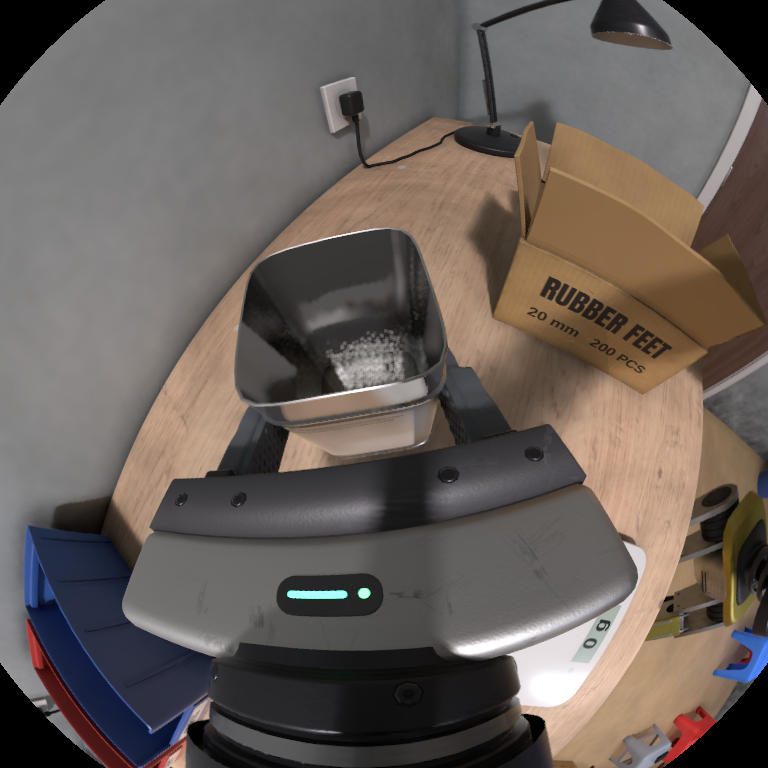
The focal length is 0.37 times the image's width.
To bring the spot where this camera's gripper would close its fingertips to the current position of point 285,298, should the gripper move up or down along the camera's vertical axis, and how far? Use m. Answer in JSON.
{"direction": "up", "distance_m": 0.039}

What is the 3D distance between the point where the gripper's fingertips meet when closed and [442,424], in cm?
10.5

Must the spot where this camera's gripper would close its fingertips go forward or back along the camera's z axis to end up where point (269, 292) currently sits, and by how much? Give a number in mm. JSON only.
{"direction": "back", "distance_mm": 27}

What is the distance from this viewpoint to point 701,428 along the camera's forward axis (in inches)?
7.33

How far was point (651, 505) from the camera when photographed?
17.3cm

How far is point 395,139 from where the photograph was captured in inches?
18.05

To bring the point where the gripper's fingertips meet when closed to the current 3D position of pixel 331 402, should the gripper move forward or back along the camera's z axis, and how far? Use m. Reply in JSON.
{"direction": "back", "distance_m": 0.064}

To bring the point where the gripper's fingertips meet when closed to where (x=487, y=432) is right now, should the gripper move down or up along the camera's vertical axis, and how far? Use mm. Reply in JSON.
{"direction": "down", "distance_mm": 21}

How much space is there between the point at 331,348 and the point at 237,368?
10.6 cm

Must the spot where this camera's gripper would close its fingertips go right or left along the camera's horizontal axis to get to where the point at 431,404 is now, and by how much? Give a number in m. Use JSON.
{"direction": "right", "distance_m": 0.032}

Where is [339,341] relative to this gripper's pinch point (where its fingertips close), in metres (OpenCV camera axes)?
(-0.017, -0.023, 0.037)

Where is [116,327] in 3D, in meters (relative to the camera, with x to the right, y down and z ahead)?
(-0.267, -0.056, 0.193)

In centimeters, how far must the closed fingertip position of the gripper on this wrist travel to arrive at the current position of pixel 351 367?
6.0

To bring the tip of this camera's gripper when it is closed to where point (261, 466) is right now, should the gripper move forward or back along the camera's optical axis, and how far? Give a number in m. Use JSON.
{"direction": "back", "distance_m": 0.055}

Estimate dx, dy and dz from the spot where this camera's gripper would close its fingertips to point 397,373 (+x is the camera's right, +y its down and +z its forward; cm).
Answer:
(2.3, -0.2, 5.2)

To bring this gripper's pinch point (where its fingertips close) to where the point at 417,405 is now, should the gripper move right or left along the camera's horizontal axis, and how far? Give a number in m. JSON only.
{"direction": "right", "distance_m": 0.025}

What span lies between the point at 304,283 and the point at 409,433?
0.305ft

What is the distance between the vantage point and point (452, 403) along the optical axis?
0.103 meters

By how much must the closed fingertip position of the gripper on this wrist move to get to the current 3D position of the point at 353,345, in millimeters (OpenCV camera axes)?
(-8, -21, 45)

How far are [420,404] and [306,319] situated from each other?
0.309ft
